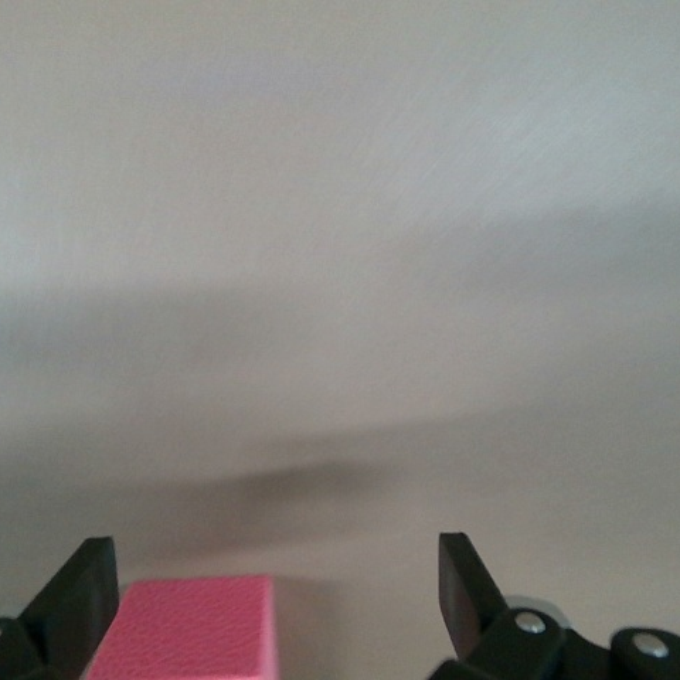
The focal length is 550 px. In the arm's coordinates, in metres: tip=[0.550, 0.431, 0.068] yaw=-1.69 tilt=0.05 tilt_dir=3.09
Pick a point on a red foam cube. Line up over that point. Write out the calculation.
Red foam cube: pixel (190, 626)
Spot straight below the gripper: (289, 454)
Error right in the image ≈ -0.038 m
Error up in the image ≈ -0.057 m
Image right, in the arm's axes = (cos(yaw), sin(yaw)) = (cos(-1.69), sin(-1.69)) = (-0.119, -0.993)
Image up, in the arm's axes = (-sin(yaw), cos(yaw)) = (0.993, -0.119)
Move = error right * image right + error up * image up = -0.038 * (-0.119, -0.993) + (-0.057) * (0.993, -0.119) = (-0.052, 0.045) m
New position = tip + move = (0.550, 0.431) + (-0.052, 0.045) = (0.498, 0.476) m
Length of the move = sqrt((-0.052)^2 + 0.045^2) = 0.069 m
Lined up to begin with (within 0.02 m)? 0.069 >= 0.02, so no
